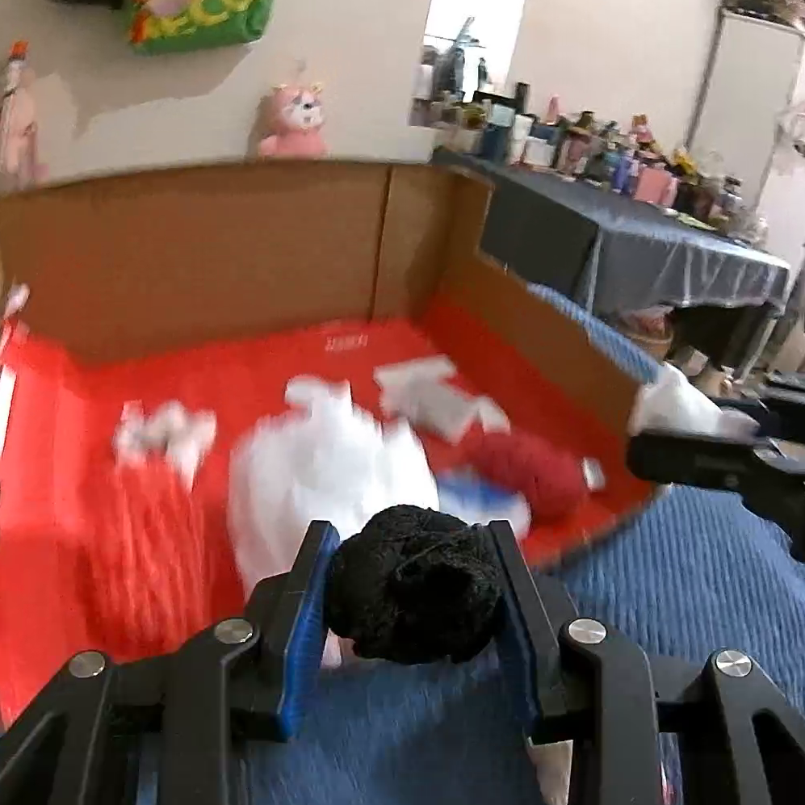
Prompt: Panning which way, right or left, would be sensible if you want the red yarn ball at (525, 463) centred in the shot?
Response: right

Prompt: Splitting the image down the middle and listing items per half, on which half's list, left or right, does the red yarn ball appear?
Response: right

